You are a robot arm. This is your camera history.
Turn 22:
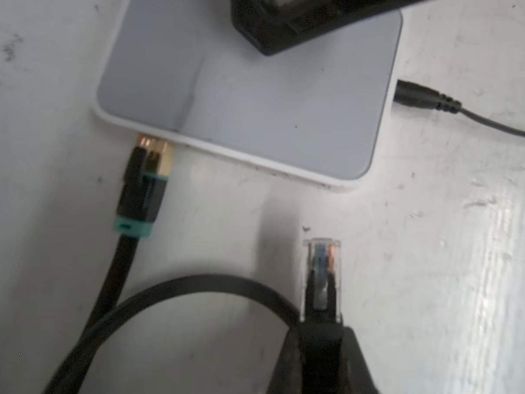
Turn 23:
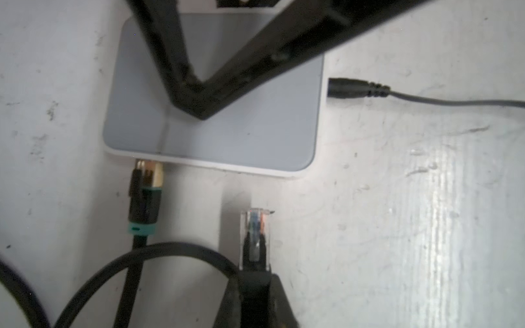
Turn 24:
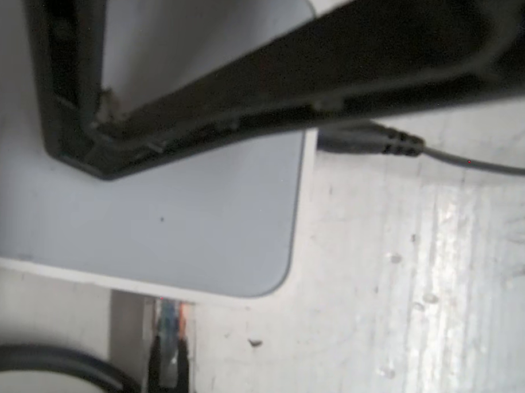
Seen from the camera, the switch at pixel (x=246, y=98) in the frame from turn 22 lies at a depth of one hundred three millimetres.
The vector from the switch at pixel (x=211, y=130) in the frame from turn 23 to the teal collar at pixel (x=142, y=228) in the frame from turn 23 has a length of fifty-six millimetres.
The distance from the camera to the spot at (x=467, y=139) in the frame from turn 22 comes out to one hundred seven millimetres.
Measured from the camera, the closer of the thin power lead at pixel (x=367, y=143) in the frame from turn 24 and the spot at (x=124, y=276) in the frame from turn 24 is the spot at (x=124, y=276) in the frame from turn 24.
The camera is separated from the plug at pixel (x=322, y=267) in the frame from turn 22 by eighty-seven millimetres.
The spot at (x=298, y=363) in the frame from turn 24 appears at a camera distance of one hundred two millimetres.
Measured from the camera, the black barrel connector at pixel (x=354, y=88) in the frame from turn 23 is one hundred four millimetres away.
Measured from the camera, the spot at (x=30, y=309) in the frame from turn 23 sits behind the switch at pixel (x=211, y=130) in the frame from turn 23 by twenty-one millimetres.
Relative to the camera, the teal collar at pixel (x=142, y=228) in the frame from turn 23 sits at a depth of one hundred two millimetres.
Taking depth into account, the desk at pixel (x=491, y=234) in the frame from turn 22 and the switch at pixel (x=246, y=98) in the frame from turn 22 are one hundred six millimetres apart.
